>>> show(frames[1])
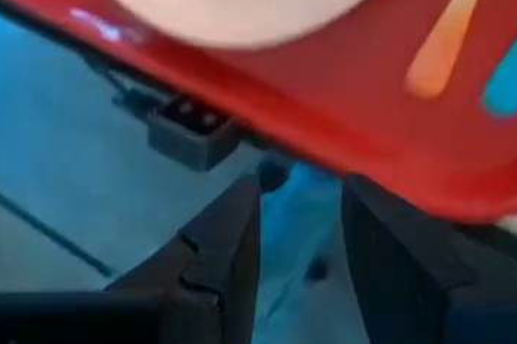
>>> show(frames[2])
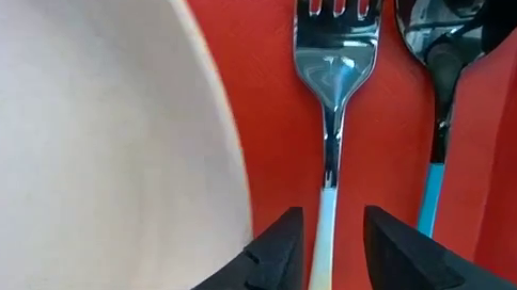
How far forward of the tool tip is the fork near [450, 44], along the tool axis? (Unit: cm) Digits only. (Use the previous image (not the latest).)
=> 14.8
